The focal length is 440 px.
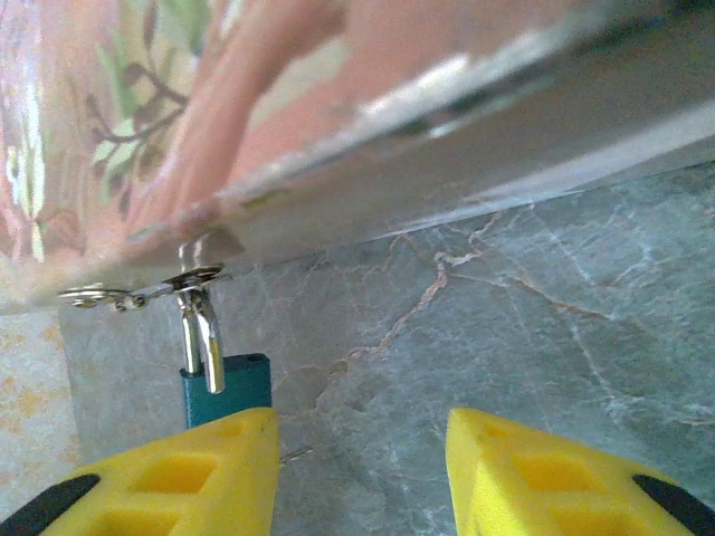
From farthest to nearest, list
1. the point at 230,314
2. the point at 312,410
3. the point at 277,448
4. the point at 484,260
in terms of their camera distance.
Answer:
the point at 230,314
the point at 312,410
the point at 484,260
the point at 277,448

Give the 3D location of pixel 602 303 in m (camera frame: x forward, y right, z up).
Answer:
(0.096, 0.053, -0.009)

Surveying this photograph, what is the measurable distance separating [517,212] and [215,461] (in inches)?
3.31

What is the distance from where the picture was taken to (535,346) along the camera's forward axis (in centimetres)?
10.7

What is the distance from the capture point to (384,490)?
147 millimetres

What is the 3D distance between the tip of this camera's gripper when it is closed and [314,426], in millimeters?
83

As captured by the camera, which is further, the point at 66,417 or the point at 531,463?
the point at 66,417

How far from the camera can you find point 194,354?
116 mm

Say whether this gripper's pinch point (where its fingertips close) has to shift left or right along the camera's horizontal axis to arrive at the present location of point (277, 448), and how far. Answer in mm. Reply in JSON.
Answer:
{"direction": "left", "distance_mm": 18}

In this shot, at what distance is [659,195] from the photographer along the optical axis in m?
0.086

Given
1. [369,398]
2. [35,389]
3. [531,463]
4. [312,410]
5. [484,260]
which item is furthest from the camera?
[35,389]

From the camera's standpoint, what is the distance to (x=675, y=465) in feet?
0.294

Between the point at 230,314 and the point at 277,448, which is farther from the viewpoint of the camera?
the point at 230,314

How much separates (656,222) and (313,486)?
0.152 m

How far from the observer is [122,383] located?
1.040 feet

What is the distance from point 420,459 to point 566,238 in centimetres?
8.1

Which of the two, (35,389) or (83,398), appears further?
(35,389)

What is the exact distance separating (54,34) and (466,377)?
0.116m

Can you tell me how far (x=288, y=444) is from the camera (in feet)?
0.598

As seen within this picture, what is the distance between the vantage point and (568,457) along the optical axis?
0.228 feet

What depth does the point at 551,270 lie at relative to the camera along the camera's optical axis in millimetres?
102

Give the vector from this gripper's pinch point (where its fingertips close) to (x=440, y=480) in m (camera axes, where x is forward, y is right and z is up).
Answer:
(0.037, 0.023, -0.030)

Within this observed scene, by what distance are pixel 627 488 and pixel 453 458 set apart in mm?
34

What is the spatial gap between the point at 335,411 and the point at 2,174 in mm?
121

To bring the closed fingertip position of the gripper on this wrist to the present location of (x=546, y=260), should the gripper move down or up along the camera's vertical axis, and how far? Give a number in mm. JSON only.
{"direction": "up", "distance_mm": 36}

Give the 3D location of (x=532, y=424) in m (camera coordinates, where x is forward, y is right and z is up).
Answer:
(0.109, 0.043, -0.040)

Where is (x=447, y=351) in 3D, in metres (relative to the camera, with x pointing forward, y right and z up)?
(0.124, 0.024, -0.025)
